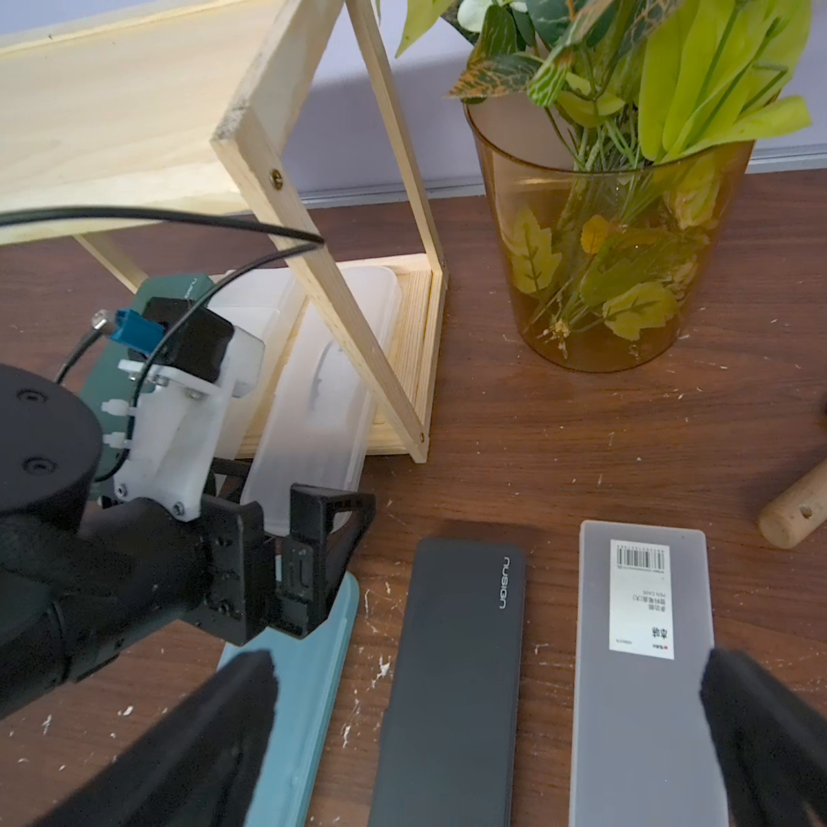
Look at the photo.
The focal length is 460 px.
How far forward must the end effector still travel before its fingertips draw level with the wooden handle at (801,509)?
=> Approximately 14.9 cm
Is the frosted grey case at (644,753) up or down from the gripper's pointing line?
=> Down
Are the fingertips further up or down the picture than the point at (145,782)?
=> Up
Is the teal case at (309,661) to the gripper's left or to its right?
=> Left
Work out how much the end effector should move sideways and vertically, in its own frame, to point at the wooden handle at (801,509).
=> Right: 18.6 cm, down: 7.3 cm
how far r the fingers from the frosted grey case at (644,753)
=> Approximately 18.8 cm
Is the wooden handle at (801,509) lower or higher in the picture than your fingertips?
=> Higher
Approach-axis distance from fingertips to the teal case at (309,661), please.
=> Approximately 12.7 cm
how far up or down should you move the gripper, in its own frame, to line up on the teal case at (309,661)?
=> Down: 16.4 cm
